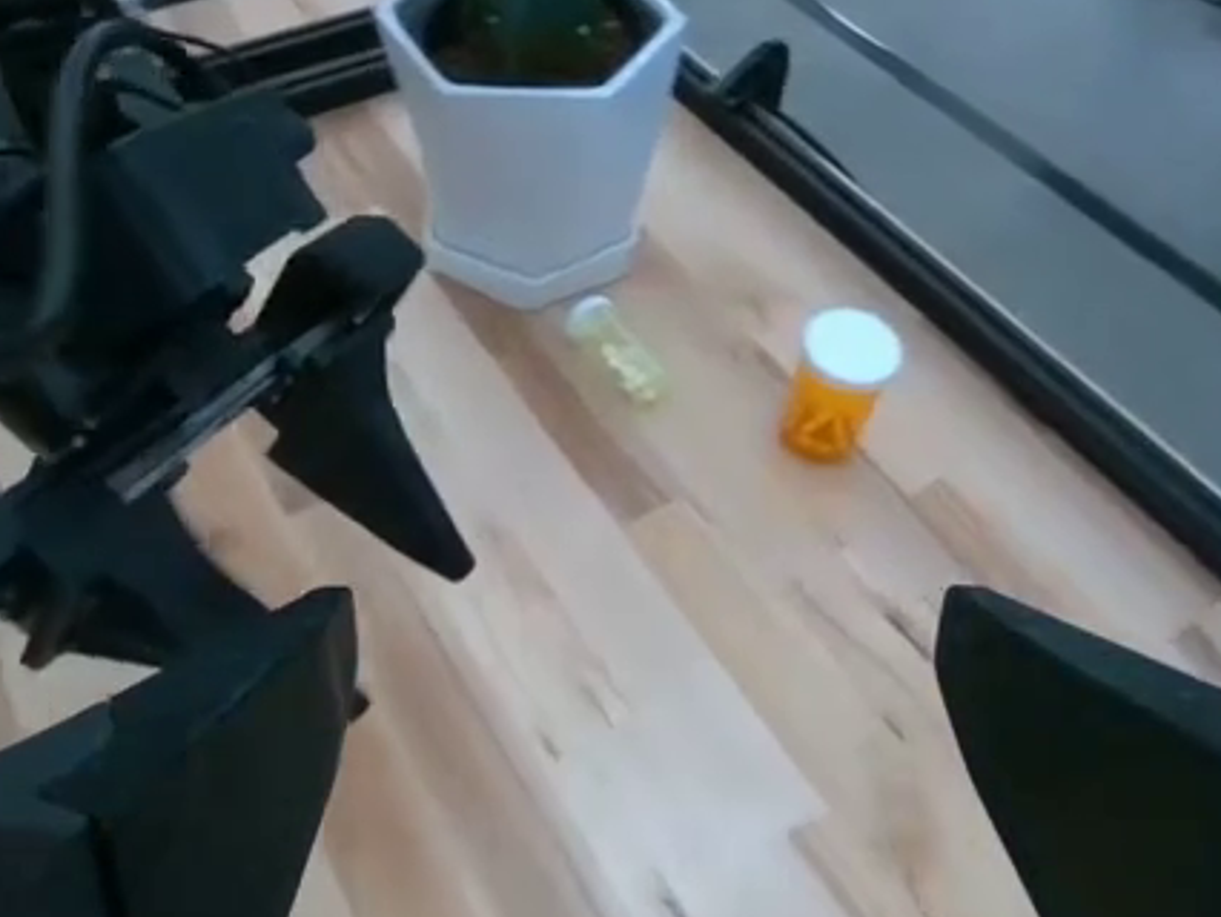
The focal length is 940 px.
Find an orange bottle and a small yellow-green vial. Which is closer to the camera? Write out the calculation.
Orange bottle: pixel (849, 365), depth ~ 41.5 cm
Small yellow-green vial: pixel (600, 336), depth ~ 50.6 cm
Compare the depths: 41.5 < 50.6
Closer: orange bottle
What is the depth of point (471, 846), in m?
0.352
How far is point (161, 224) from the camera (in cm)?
18.6
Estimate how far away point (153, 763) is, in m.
0.065
